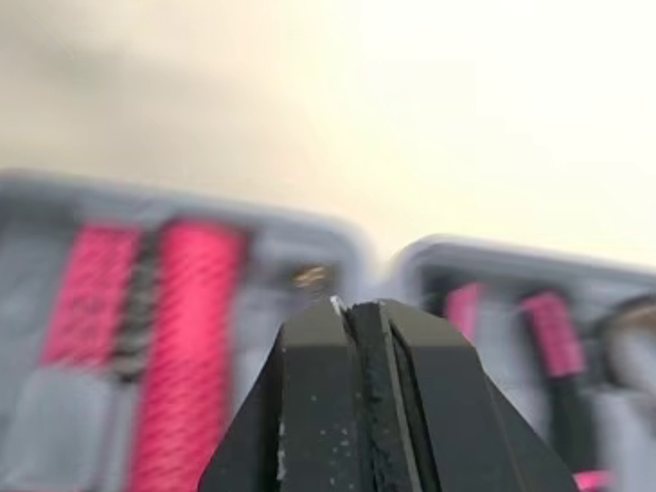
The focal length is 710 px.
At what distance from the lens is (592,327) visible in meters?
0.220

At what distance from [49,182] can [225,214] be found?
52 millimetres

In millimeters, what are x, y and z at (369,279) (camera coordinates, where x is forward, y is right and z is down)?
(203, 11, 10)

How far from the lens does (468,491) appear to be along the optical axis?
2.37 inches

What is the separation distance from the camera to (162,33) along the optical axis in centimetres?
27.6

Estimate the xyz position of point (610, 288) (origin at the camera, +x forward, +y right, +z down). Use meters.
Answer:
(0.226, 0.090, 0.014)

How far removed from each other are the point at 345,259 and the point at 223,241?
3.6cm

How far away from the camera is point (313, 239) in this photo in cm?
20.8

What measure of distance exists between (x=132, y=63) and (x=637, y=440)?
213mm

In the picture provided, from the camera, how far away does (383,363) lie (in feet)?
0.244

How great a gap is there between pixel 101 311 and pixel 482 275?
114mm

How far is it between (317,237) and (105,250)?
0.200ft

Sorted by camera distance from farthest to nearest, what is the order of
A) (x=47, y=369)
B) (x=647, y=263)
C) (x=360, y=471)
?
(x=647, y=263)
(x=47, y=369)
(x=360, y=471)

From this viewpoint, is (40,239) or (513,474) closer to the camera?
(513,474)

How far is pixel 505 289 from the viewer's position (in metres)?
0.220

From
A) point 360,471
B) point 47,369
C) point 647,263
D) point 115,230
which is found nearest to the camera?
point 360,471

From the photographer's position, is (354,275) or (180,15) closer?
(354,275)

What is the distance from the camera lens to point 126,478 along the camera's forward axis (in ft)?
0.528

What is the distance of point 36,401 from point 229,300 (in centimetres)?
5.8

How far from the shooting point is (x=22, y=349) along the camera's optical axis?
181mm

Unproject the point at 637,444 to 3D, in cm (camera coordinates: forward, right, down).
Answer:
(19.9, 8.7, 5.7)

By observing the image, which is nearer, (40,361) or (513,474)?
(513,474)

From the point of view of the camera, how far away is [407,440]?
0.065 meters
